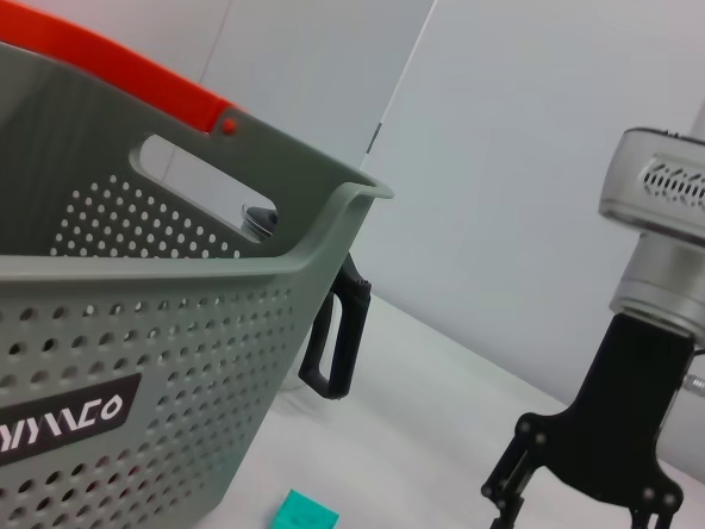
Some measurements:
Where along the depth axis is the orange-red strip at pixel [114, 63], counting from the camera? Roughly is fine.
44 cm.
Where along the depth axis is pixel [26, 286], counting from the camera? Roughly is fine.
18 cm.
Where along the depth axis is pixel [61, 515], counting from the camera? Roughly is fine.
25 cm.
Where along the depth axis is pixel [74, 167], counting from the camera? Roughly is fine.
45 cm.
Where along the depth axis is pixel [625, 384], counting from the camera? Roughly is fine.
38 cm.
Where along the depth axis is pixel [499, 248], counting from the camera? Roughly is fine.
90 cm.
